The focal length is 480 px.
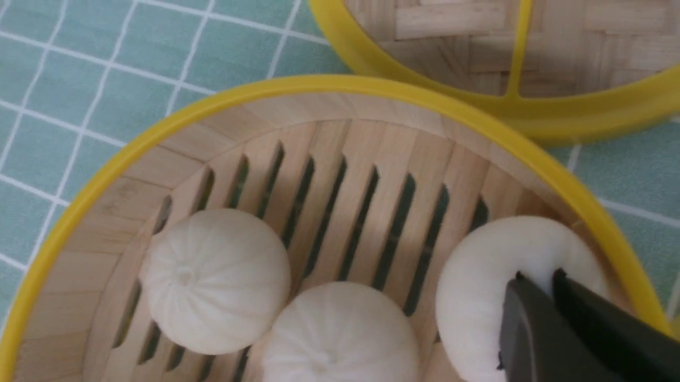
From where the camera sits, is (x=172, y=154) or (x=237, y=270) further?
(x=172, y=154)

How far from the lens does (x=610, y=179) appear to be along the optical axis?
19.1cm

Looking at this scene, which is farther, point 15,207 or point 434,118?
point 15,207

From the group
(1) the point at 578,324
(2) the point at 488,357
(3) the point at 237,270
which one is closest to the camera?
(1) the point at 578,324

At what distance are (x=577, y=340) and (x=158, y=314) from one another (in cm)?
13.6

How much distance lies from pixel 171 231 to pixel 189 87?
4.35 inches

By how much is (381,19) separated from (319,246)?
3.96 inches

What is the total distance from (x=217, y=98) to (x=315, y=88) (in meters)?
0.04

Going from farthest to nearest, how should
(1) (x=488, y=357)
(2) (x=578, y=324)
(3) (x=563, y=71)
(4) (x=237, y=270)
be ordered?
(3) (x=563, y=71)
(4) (x=237, y=270)
(1) (x=488, y=357)
(2) (x=578, y=324)

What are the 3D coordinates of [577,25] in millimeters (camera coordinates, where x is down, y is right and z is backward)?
(-66, 86, -183)

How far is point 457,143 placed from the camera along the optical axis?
0.580ft

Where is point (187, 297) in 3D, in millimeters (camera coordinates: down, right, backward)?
(33, -54, -160)

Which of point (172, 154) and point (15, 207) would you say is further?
point (15, 207)

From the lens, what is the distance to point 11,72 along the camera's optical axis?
29.9cm

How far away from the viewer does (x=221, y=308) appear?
6.32 inches

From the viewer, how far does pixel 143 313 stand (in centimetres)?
20.4

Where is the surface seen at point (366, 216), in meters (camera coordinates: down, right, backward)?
(0.007, 0.006, -0.194)

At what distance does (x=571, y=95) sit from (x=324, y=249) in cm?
11.1

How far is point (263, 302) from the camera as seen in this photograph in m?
0.17

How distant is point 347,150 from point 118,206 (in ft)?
0.30

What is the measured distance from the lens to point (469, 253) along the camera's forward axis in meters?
0.13

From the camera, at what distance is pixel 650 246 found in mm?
184

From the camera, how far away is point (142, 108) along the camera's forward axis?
26.3 centimetres
